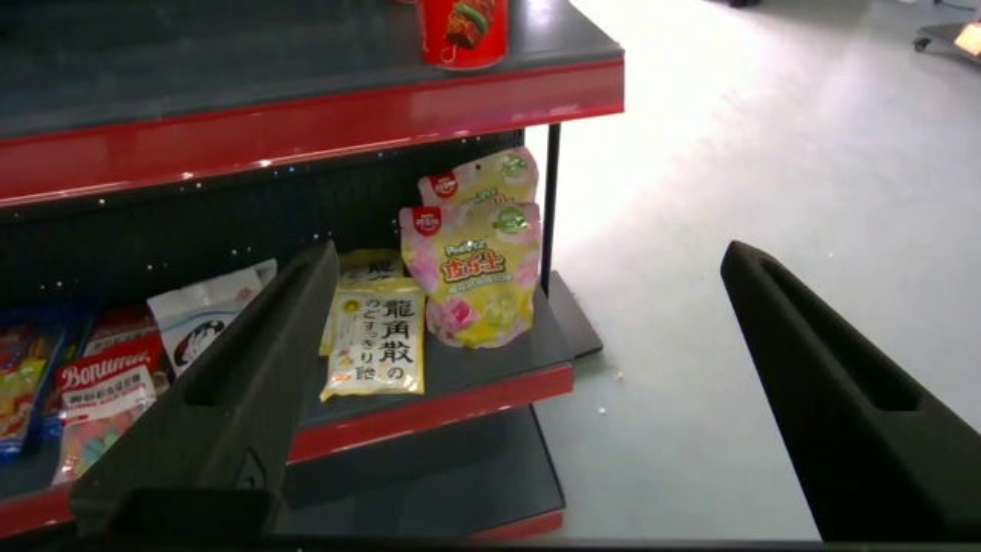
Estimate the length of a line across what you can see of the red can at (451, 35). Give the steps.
Actual size ≈ 6.0 cm
Edge pixels: (422, 35), (506, 35)
Size in the image = 506 − 422 = 84 px
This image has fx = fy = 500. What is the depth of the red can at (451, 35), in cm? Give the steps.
Depth = focal length × actual size / size in the image = 500 × 6.0 / 84 = 35.7 cm
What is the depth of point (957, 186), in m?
1.94
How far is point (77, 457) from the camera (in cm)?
59.6
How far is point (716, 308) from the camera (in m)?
1.53
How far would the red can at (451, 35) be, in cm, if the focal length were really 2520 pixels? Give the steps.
Depth = focal length × actual size / size in the image = 2520 × 6.0 / 84 = 180.0 cm
